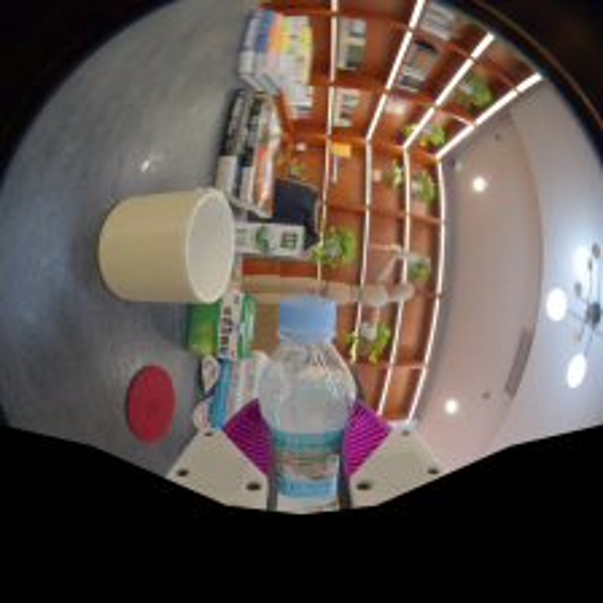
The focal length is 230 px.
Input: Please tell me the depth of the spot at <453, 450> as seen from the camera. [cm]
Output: 165.3 centimetres.
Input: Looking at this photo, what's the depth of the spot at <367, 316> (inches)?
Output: 95.1 inches.
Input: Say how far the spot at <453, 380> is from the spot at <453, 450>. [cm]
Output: 80.2 centimetres.
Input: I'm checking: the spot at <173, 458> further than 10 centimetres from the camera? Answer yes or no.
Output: Yes.
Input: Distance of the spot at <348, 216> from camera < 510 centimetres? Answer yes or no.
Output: Yes.
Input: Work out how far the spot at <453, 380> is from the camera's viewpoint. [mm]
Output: 1999 millimetres.
